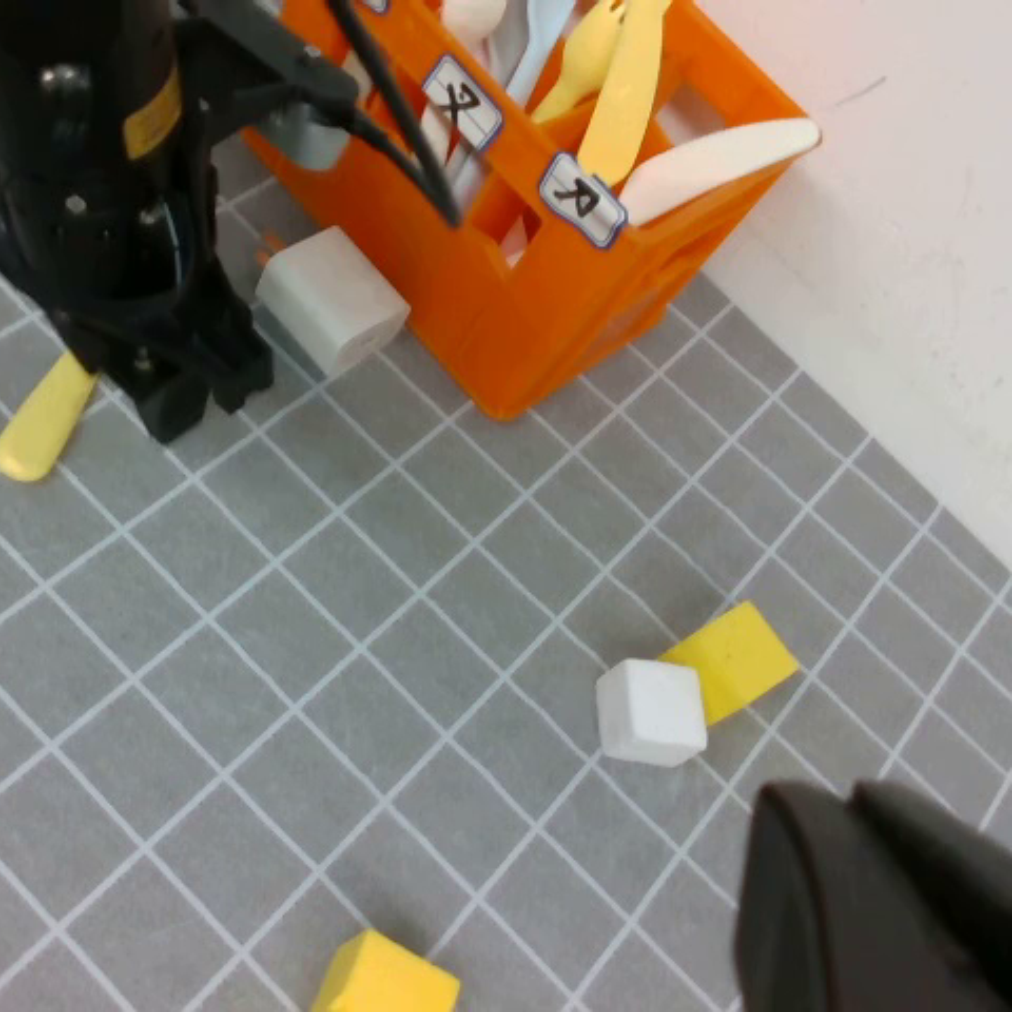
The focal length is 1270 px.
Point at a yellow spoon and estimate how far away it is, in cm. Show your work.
Location: (34, 437)
Endpoints: (24, 404), (71, 436)
Size in the image = √((71 − 24)² + (436 − 404)²) = 57 px
True size ≈ 2.2 cm
Depth = focal length × true size / size in the image = 1270 × 2.2 / 57 = 49.0 cm
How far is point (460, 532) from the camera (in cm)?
54.2
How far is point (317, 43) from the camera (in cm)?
54.9
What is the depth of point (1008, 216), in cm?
56.2
